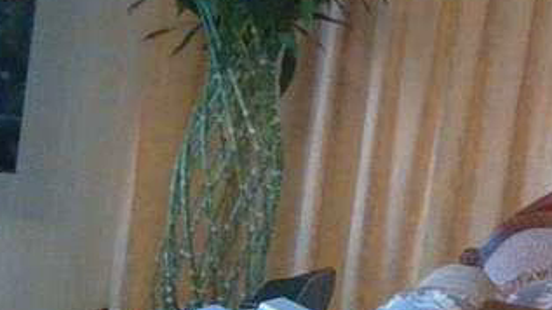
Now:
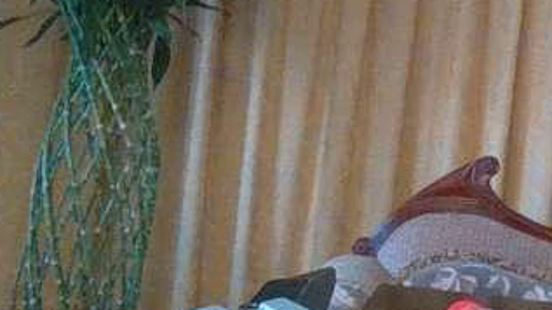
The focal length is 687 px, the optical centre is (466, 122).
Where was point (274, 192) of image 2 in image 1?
[387, 199]
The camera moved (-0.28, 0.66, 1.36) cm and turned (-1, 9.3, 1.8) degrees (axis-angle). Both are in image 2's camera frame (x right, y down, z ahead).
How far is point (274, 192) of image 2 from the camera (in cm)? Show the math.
Match in image 1: (387, 199)
Lens distortion: small
Without the rotation = (387, 199) rotated by (1, -9.3, -1.8) degrees = (273, 193)
Disparity in x = 273 - 274 = -1 px, too small to triangulate
Estimated depth ≈ 240.9 cm
